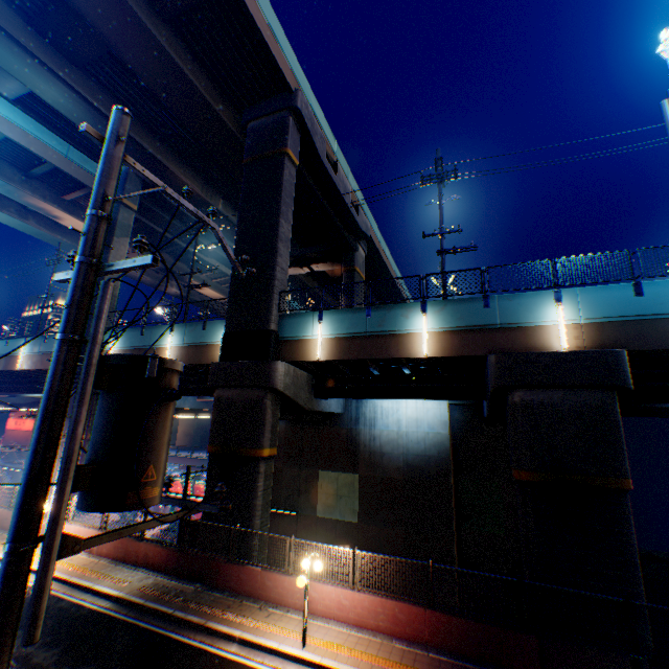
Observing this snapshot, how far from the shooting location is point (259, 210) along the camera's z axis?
19.3 meters

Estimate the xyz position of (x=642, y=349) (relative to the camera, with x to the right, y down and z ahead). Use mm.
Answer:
(10857, 535, 11797)

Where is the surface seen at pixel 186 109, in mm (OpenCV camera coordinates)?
(-8878, -13521, 20078)

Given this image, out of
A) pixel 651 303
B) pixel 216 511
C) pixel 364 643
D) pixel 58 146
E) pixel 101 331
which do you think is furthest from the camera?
pixel 58 146

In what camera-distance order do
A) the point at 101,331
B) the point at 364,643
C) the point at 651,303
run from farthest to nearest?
the point at 651,303 → the point at 364,643 → the point at 101,331

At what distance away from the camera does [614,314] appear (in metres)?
12.3

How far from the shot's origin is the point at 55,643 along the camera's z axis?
996cm

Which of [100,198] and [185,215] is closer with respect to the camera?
[100,198]

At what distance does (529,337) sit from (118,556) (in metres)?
20.1

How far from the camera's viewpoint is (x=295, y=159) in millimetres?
20422

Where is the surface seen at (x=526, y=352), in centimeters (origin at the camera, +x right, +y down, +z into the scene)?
(709, 68, 1237)

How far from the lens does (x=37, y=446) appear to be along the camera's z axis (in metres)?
2.97

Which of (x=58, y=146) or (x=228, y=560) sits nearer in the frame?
(x=228, y=560)

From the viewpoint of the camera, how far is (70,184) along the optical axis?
28.0 m

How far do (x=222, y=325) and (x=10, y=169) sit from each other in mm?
23105

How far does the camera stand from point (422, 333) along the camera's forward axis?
48.3 feet

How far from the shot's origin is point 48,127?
23594mm

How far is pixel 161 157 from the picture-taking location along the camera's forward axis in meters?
24.4

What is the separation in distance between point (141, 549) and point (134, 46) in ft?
78.7

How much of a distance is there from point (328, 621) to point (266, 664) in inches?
96.7

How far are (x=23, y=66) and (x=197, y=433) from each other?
63463 millimetres

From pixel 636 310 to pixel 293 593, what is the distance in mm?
15962
